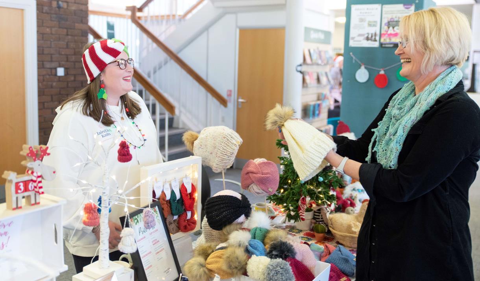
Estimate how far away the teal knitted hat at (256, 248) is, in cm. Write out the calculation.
Edges: (246, 248), (265, 248)
Real span ≈ 6.1 cm
Apparent span = 265 - 246 = 19 px
Focal length ≈ 430 px
Depth = focal length * real span / apparent span = 430 * 6.1 / 19 = 138.1 cm
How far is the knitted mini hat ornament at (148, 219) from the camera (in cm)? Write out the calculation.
Edges: (147, 207), (150, 229)
Real span ≈ 6.4 cm
Apparent span = sqrt((150 - 147)^2 + (229 - 207)^2) = 22 px
Depth = focal length * real span / apparent span = 430 * 6.4 / 22 = 125.1 cm
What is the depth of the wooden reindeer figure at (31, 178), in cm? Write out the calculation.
Edges: (28, 144), (28, 205)
Real span ≈ 14.1 cm
Apparent span = 205 - 144 = 61 px
Depth = focal length * real span / apparent span = 430 * 14.1 / 61 = 99.4 cm
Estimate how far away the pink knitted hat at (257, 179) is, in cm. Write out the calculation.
Edges: (240, 177), (279, 177)
Real span ≈ 16.9 cm
Apparent span = 279 - 240 = 39 px
Depth = focal length * real span / apparent span = 430 * 16.9 / 39 = 186.3 cm
